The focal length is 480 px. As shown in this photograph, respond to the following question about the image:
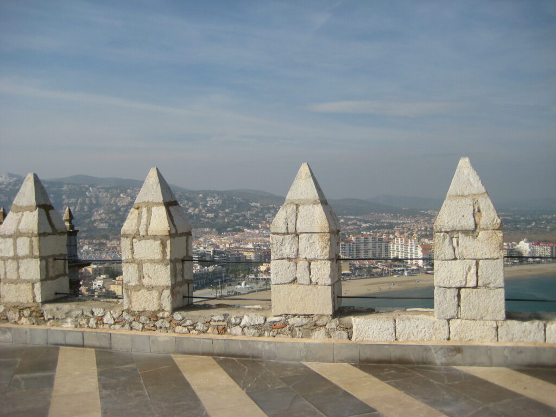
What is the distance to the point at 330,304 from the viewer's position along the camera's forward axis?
5664mm

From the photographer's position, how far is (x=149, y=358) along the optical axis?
593 cm

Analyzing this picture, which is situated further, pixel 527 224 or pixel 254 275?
pixel 527 224

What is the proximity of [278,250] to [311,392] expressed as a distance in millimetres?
1739

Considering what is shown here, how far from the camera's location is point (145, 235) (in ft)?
20.5

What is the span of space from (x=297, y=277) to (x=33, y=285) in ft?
12.8

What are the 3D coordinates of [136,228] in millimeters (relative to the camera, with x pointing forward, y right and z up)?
(6301, -1848, -265)

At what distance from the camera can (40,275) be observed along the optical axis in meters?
6.87

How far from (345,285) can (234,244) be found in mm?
3133

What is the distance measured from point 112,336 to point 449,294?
4238 millimetres

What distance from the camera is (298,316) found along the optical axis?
228 inches

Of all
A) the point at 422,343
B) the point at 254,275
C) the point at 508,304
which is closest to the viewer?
the point at 422,343

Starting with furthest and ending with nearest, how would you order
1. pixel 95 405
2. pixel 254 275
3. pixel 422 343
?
pixel 254 275, pixel 422 343, pixel 95 405

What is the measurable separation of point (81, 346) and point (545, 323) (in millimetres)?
5688

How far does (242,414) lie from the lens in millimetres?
4172

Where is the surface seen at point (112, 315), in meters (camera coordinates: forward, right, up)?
(6.50, -2.22, -1.43)

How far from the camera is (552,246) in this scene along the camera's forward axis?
6.68 meters

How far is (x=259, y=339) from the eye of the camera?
5801mm

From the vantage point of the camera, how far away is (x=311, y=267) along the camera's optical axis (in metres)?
5.72

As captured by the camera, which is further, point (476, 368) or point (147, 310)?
point (147, 310)

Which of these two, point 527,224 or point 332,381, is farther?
point 527,224

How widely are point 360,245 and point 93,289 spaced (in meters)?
4.85

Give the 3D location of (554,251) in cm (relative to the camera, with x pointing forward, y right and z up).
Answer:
(566, 323, -50)
